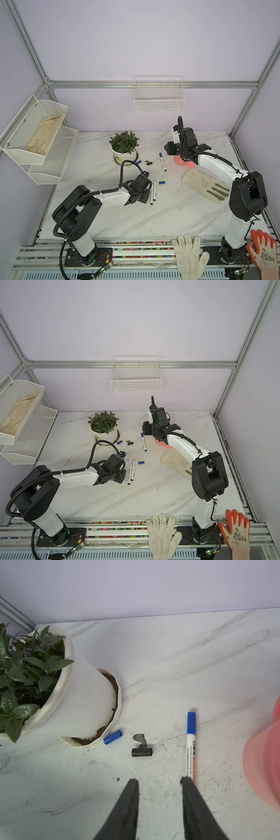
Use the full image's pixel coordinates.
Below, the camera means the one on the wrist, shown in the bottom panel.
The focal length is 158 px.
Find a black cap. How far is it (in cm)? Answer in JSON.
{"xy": [142, 752], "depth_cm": 26.9}
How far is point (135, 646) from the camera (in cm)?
36.8
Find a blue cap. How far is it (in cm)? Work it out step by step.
Position in the image: (112, 737)
Opposite edges: (103, 742), (121, 732)
Span in the image = √((121 − 103)² + (742 − 732)²) = 21 px
Physical span ≈ 3.9 cm
Depth = focal length × physical span / span in the image = 158 × 3.9 / 21 = 29.3 cm
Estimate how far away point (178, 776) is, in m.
0.247
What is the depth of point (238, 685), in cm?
26.2
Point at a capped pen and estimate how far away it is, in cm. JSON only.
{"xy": [190, 745], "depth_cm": 24.4}
